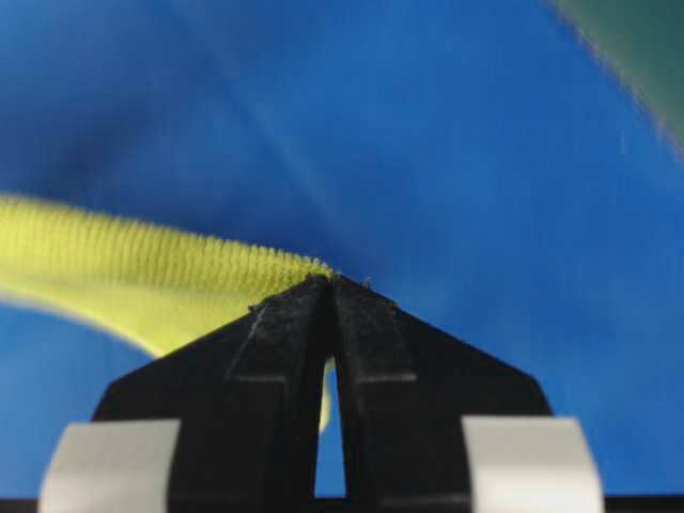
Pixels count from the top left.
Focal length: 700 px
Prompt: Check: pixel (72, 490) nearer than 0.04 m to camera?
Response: no

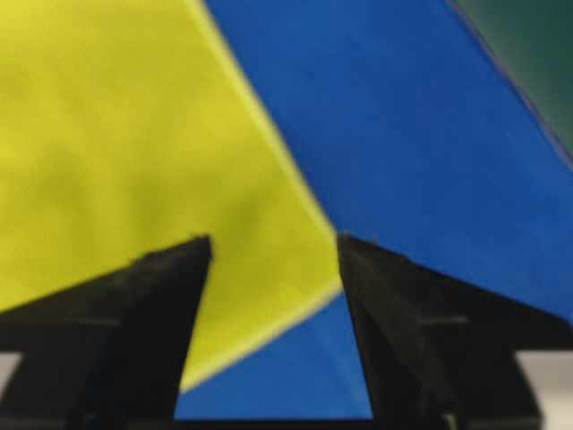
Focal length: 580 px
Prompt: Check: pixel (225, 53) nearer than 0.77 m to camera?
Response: yes

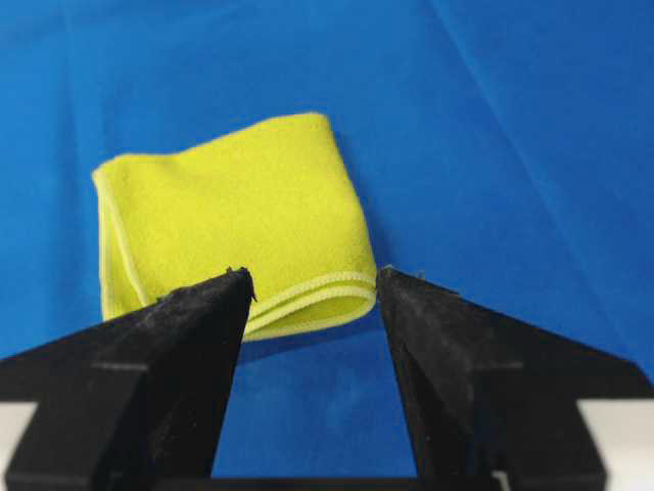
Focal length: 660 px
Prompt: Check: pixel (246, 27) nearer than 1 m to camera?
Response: yes

